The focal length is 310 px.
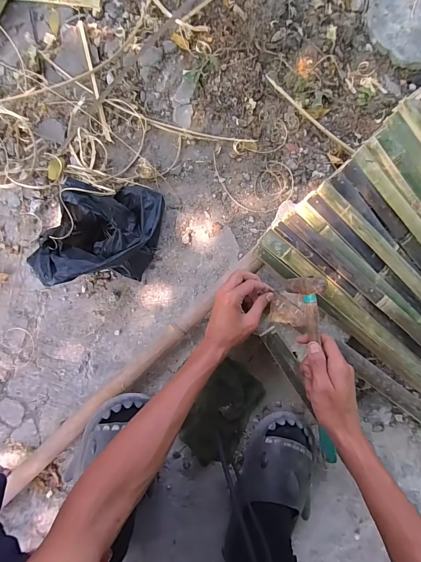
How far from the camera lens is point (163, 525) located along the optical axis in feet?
1.87

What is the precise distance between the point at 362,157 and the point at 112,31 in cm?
52.8

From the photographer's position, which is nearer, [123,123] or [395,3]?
[123,123]

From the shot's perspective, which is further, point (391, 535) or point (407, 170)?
point (407, 170)

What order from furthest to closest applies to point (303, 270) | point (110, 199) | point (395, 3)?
point (395, 3), point (303, 270), point (110, 199)

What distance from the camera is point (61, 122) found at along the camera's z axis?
1.905ft

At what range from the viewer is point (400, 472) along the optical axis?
24.45 inches

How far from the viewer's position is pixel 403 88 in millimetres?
681

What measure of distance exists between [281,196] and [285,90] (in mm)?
221

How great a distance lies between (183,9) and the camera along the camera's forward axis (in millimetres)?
596

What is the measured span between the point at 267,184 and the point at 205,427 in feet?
1.61

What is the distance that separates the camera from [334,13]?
2.083 feet

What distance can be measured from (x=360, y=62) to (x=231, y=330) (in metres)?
0.65

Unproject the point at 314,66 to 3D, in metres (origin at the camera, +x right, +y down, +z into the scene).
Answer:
(0.217, -0.447, 0.639)

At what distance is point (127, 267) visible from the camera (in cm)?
57.4

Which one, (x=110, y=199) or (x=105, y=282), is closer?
(x=110, y=199)

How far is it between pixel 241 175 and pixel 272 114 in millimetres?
144

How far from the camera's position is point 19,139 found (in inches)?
22.88

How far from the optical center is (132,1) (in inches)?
23.45

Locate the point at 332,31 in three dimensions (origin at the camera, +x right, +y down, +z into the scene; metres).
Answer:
(0.250, -0.509, 0.625)

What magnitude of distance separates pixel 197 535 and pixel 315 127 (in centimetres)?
84.4

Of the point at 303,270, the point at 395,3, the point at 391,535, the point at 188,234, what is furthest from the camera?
the point at 395,3

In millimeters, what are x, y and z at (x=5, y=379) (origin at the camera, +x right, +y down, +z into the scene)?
(-384, 185, 573)
